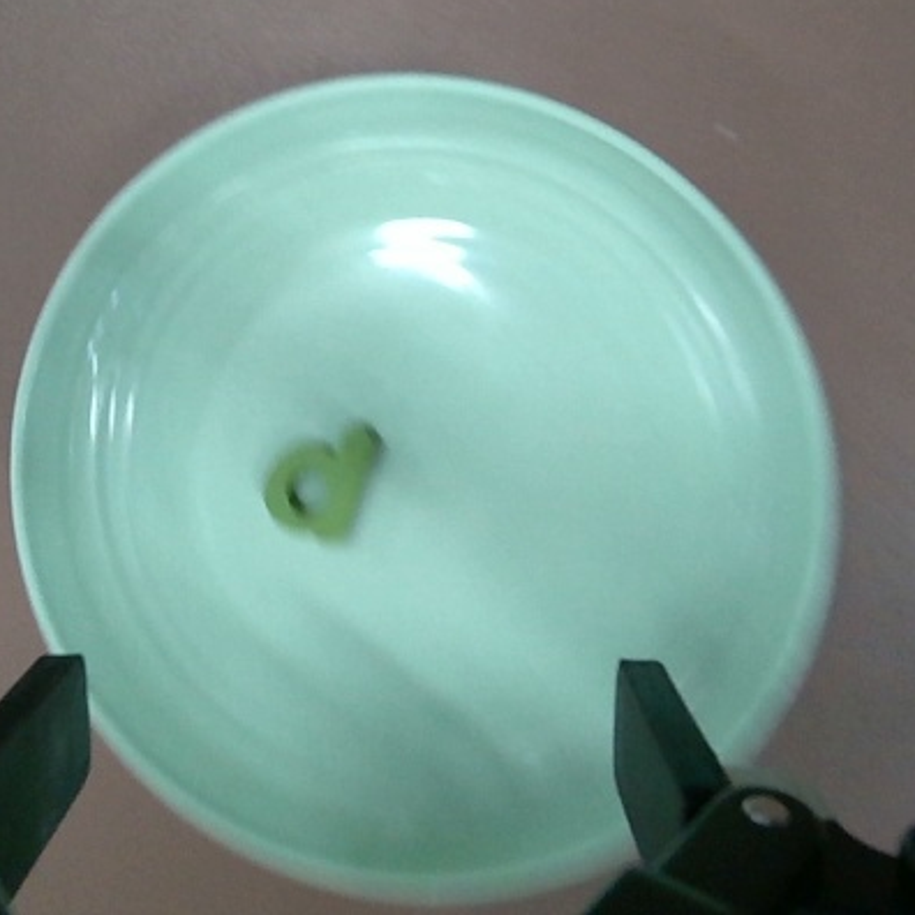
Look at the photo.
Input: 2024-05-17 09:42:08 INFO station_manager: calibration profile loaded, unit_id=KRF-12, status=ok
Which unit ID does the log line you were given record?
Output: The log line records the unit ID KRF-12.
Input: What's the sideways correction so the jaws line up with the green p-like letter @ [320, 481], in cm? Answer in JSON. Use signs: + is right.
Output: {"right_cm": -1.3}
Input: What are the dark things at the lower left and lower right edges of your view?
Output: Your gripper's fingers
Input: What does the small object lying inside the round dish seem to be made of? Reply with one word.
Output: Plastic
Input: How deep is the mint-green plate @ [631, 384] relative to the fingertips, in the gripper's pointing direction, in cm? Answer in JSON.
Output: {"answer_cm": 6.3}
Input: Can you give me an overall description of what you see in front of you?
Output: A round, glossy mint-green plate sits on a brownish surface, with a small green letter-shaped piece lying on it, left of the centre. Two dark gripper fingers reach in from the lower left and lower right. The picture is slightly blurry, and light reflects off the plate.
